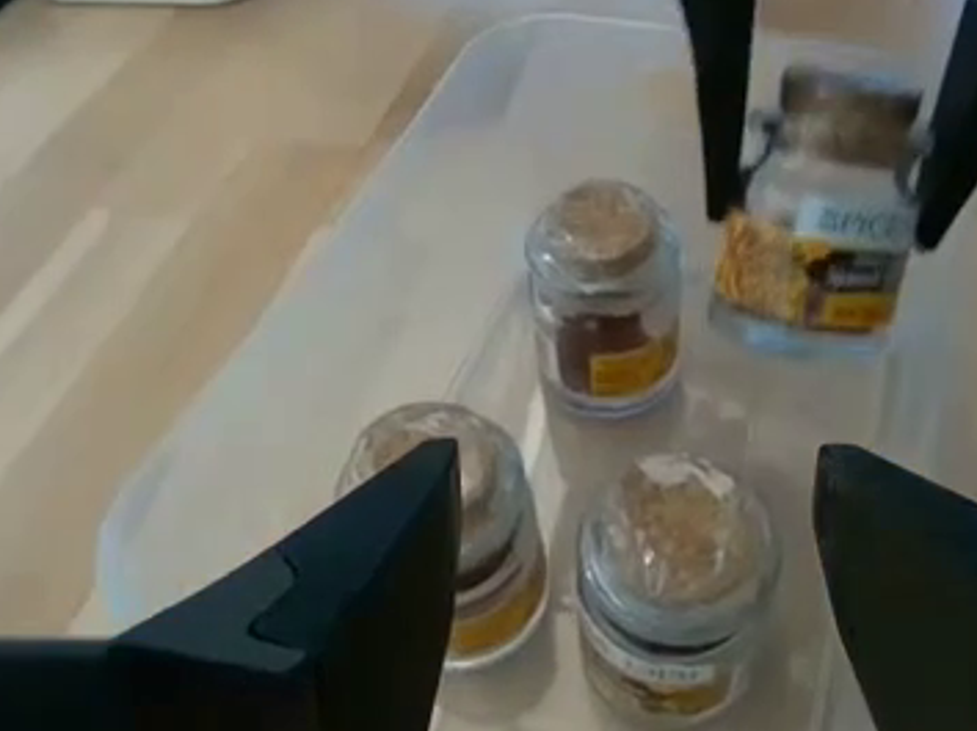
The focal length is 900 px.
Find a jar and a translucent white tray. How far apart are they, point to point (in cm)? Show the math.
Jar: at (603, 249), depth ≈ 21.8 cm
Translucent white tray: at (561, 103), depth ≈ 36.6 cm
Gap across the image ≈ 7.3 cm
Depth gap = 36.6 - 21.8 = 14.8 cm
Distance = √(gap across the image² + depth gap²) = √(7.3² + 14.8²) = 16.5 cm
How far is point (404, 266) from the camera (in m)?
0.309
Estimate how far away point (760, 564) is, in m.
0.168
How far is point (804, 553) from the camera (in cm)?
22.7
